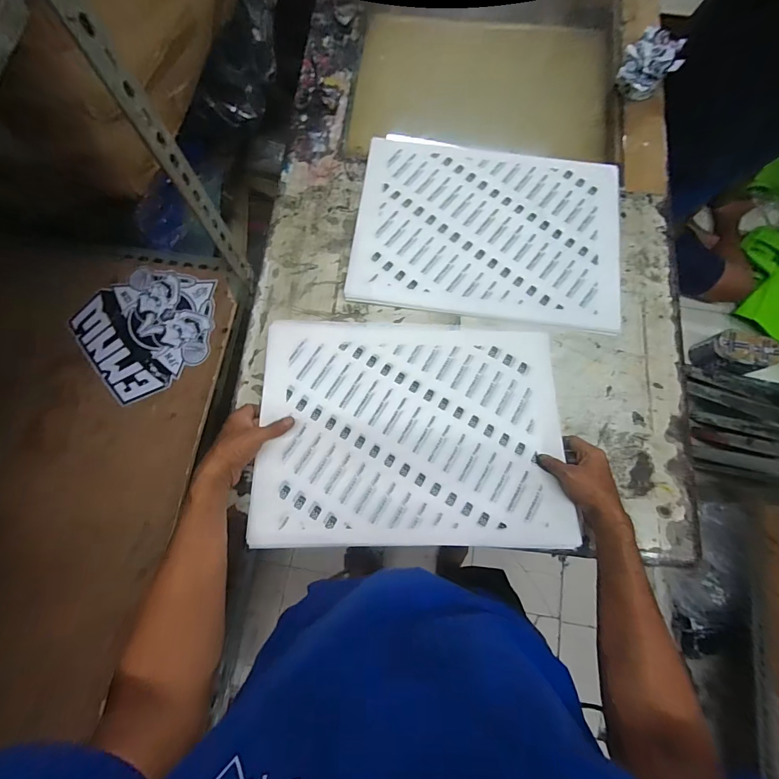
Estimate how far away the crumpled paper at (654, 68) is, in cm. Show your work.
Edges: (685, 38), (624, 98)
Real size ~ 16.1 cm
Apparent size = sqrt((685 - 624)**2 + (98 - 38)**2) = 86 px
Focal length ~ 380 px
Distance = focal length * real size / apparent size = 380 * 16.1 / 86 = 71.1 cm
